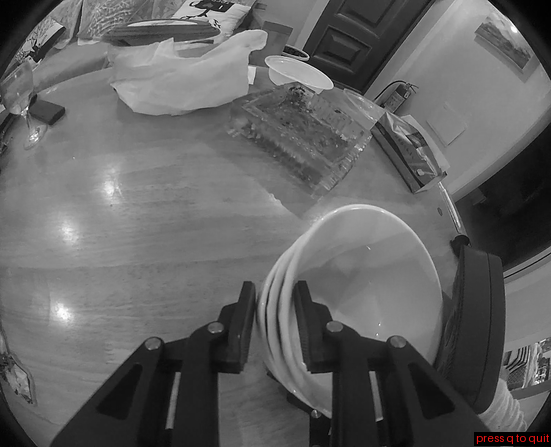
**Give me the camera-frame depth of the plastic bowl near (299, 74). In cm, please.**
35.7 centimetres

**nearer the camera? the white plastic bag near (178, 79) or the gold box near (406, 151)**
the white plastic bag

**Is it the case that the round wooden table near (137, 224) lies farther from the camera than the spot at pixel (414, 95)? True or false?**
false

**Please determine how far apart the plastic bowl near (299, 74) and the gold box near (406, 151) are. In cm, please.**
27.3 centimetres

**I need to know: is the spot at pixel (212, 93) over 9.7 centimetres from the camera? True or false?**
true

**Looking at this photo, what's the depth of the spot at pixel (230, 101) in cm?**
20.9 centimetres

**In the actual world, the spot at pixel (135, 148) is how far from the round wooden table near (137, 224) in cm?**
9.5 centimetres

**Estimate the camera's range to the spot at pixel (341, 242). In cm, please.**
13.3 centimetres

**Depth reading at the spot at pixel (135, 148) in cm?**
18.1 centimetres

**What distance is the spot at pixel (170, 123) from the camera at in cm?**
20.9 centimetres

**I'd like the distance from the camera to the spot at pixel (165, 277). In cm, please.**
14.7 centimetres

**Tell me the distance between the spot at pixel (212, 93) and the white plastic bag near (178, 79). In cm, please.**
4.2 centimetres

